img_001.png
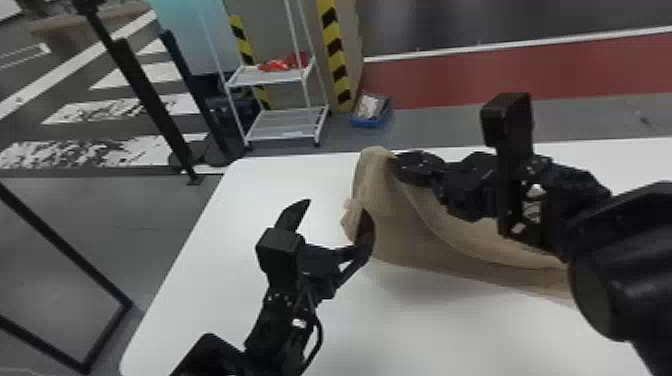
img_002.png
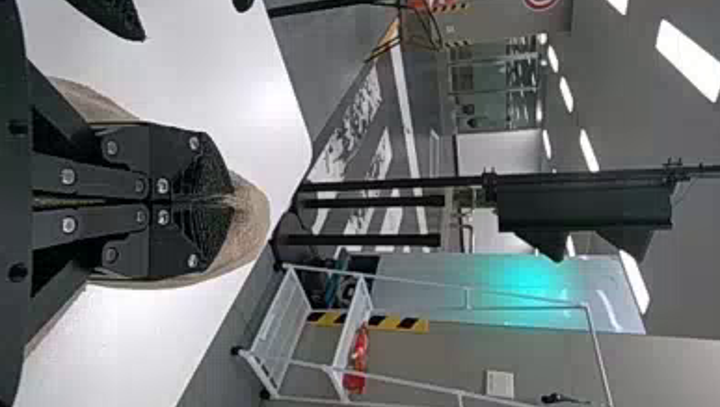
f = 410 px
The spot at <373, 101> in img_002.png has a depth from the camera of 399 centimetres.
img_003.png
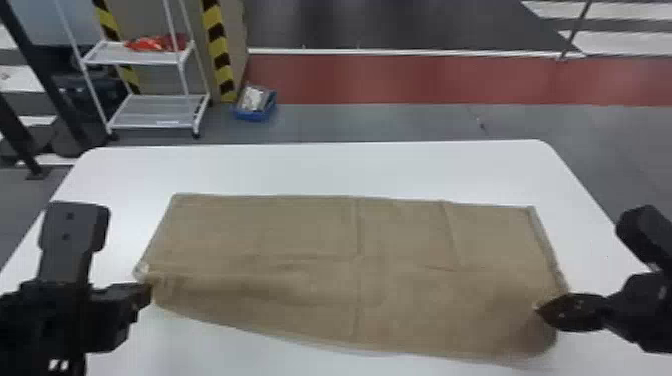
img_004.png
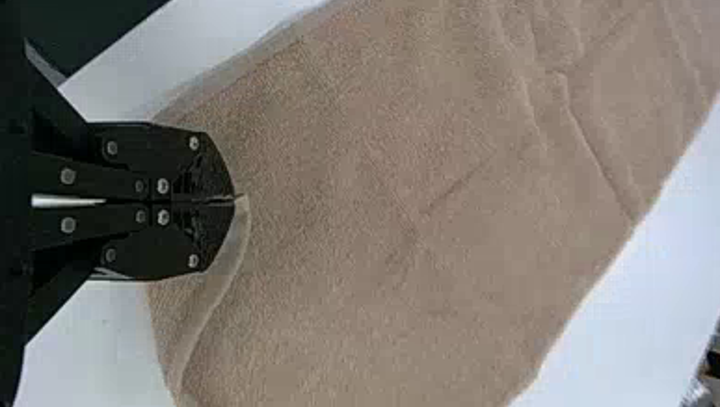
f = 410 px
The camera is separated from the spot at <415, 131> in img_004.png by 29 centimetres.
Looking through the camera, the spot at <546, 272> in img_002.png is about 238 centimetres away.
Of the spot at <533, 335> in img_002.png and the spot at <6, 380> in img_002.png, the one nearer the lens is the spot at <6, 380> in img_002.png.
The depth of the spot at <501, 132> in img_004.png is 32 centimetres.
